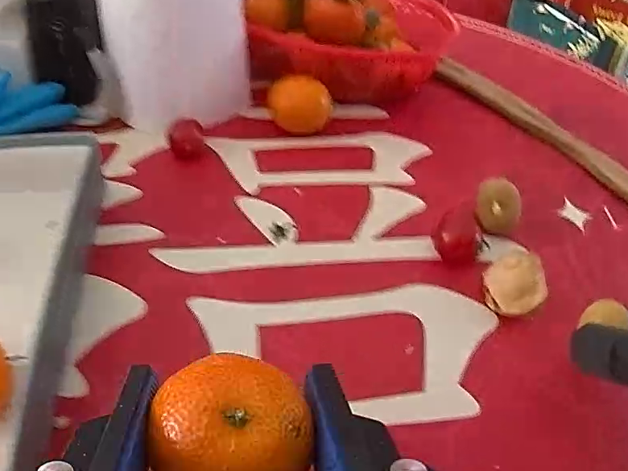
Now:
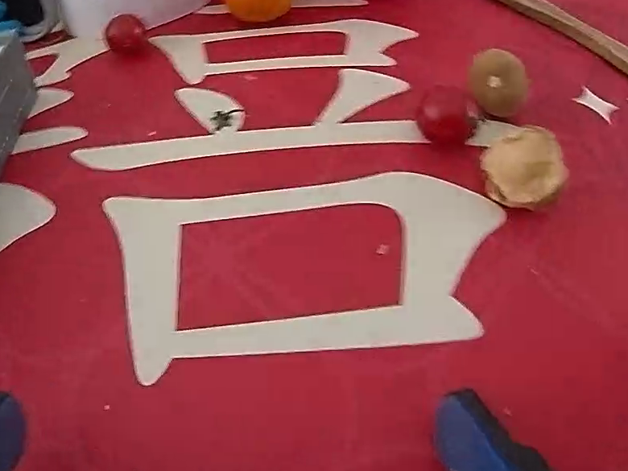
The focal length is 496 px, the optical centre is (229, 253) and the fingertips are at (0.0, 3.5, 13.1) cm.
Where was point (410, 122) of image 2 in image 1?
[427, 240]
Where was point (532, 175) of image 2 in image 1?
[522, 294]
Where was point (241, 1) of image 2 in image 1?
[286, 114]
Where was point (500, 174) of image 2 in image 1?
[497, 291]
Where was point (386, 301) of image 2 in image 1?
[412, 389]
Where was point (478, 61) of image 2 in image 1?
[484, 189]
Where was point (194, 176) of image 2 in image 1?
[262, 283]
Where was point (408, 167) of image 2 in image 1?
[427, 281]
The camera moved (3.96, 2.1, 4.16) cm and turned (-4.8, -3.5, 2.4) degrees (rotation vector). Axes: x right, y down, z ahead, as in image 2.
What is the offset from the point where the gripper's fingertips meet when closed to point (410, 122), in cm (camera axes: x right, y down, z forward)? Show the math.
Same point in image 1: (427, 240)
Lens distortion: too large to triangulate
Depth ≈ 17.9 cm
Right of the camera ≈ 7.0 cm
Down from the camera ≈ -5.1 cm
From the fingertips = (right, down, depth) - fingertips = (7.0, -5.1, 17.9) - (0.0, 3.5, 13.1) = (7.0, -8.6, 4.8) cm
Would closing now pinch that exact spot? no
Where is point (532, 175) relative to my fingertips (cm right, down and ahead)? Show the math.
Same point in image 1: (522, 294)
Lens distortion: too large to triangulate
Depth ≈ 13.4 cm
Right of the camera ≈ 9.6 cm
Down from the camera ≈ -2.5 cm
From the fingertips = (right, down, depth) - fingertips = (9.6, -2.5, 13.4) - (0.0, 3.5, 13.1) = (9.6, -6.0, 0.3) cm
Would closing now pinch that exact spot? no
